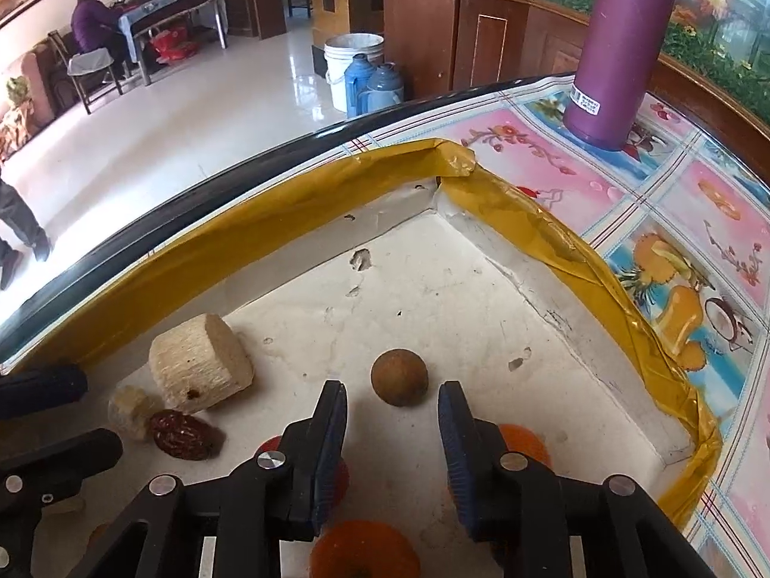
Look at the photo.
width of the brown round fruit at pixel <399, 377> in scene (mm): 22
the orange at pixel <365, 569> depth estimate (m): 0.084
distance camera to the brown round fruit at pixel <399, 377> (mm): 129
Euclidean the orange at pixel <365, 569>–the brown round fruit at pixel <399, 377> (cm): 6.8
